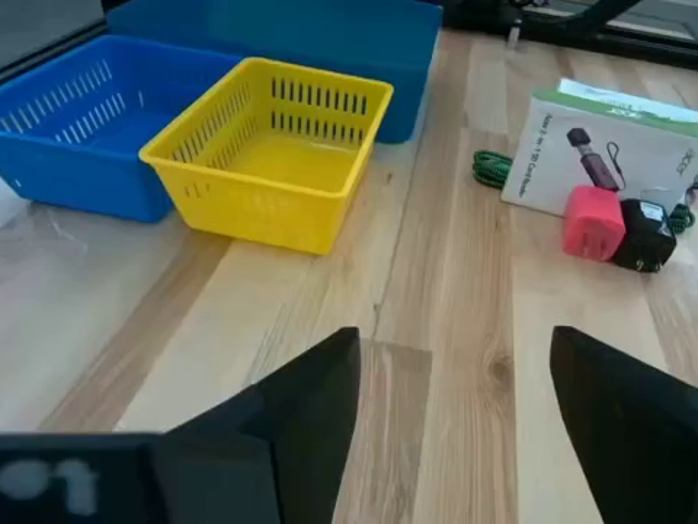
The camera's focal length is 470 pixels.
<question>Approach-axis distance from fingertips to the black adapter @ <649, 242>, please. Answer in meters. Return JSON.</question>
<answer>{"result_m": 0.187}</answer>
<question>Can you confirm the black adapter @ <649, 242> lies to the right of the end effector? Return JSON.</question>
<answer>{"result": true}</answer>
